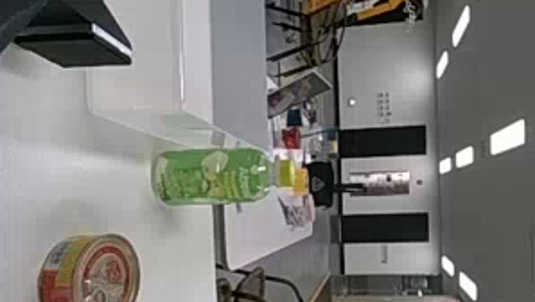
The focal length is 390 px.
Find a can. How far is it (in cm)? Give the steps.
Position in the image: (90, 270)
Endpoints: (38, 283), (139, 283)
Size in the image = 139 - 38 = 101 px
Actual size ~ 7.8 cm
Depth = focal length * actual size / size in the image = 390 * 7.8 / 101 = 30.1 cm
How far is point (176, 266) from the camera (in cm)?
47.2
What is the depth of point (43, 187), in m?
0.284
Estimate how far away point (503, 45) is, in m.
4.524
